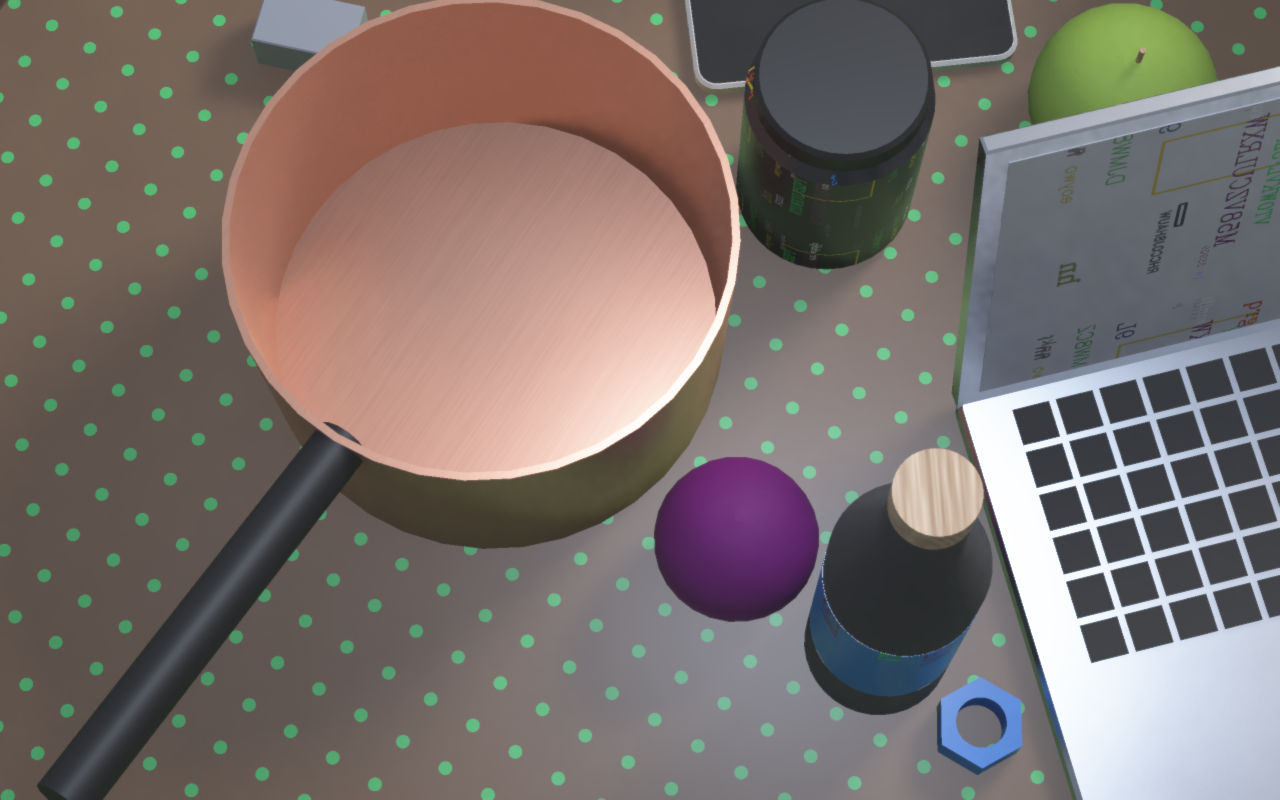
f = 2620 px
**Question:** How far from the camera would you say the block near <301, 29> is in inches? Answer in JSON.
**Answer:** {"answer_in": 44.6}

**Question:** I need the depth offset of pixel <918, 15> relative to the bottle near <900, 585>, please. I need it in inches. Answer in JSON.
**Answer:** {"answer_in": 9.6}

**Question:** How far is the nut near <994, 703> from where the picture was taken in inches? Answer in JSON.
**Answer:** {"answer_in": 41.5}

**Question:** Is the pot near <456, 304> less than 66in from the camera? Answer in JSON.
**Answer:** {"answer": true}

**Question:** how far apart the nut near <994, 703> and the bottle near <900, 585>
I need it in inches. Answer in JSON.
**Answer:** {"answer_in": 6.5}

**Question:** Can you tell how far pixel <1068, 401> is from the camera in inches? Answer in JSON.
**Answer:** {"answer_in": 43.1}

